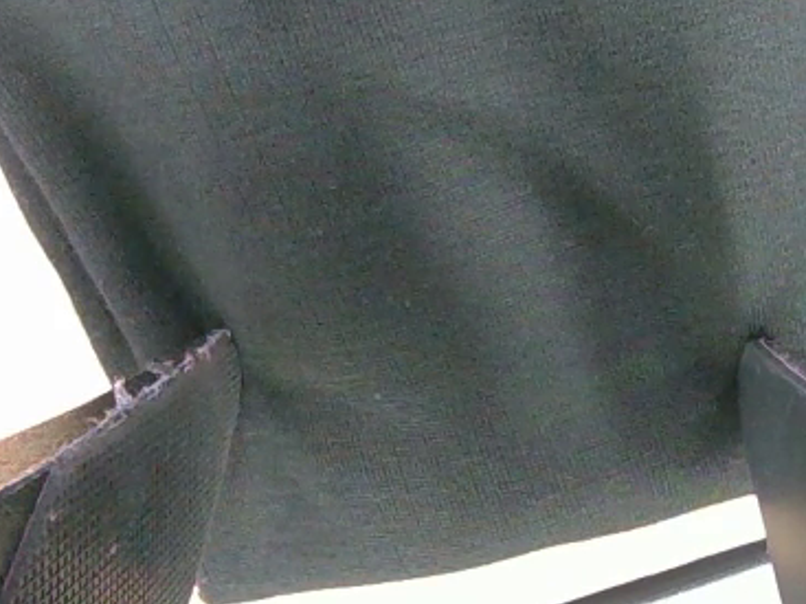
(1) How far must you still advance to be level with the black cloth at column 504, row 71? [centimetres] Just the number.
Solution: 1.7
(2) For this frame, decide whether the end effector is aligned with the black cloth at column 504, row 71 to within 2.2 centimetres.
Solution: No
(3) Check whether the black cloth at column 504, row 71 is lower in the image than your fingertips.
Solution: No
